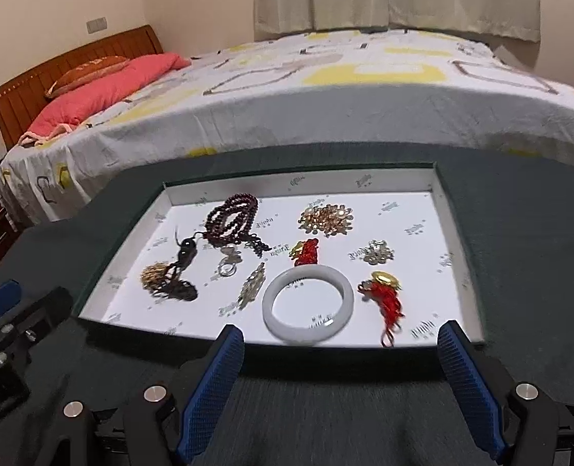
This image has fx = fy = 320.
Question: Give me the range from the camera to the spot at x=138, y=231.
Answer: 0.331 meters

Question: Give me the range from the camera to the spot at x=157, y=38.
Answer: 1.832 meters

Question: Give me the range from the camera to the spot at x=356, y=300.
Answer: 0.225 meters

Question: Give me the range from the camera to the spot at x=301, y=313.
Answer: 0.227 meters

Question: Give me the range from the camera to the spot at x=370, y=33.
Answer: 1.396 meters

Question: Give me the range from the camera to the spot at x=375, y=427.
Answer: 0.152 meters

